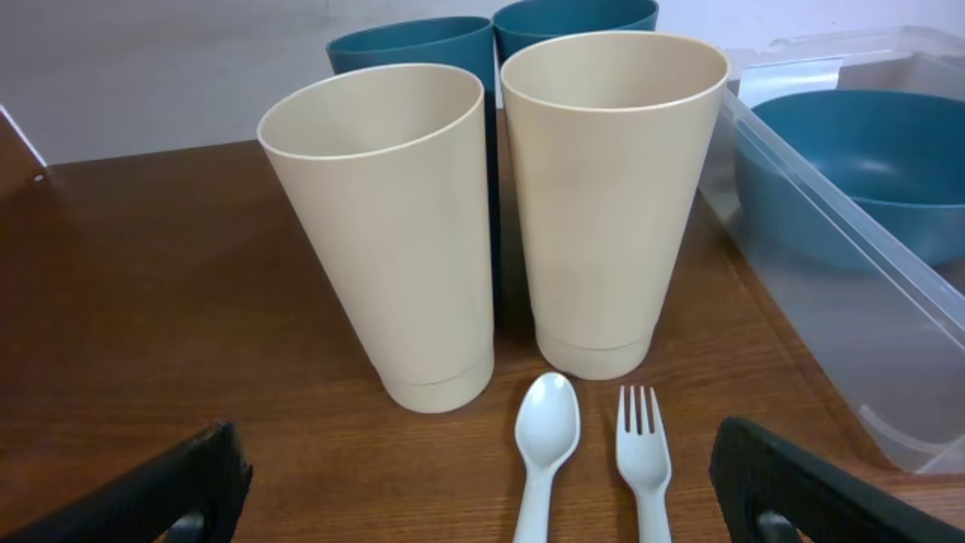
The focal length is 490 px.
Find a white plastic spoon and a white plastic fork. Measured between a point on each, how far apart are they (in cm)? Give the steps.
White plastic spoon: pixel (548, 421), depth ~ 25.7 cm
White plastic fork: pixel (641, 439), depth ~ 24.7 cm
Gap across the image ~ 4.7 cm
Depth gap = 25.7 - 24.7 = 1.0 cm
Distance = sqrt(gap across the image**2 + depth gap**2) = sqrt(4.7**2 + 1.0**2) = 4.8 cm
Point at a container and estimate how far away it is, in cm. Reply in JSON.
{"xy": [876, 315], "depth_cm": 20.2}
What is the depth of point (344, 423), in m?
0.28
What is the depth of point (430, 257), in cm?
19.9
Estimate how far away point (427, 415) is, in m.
0.28
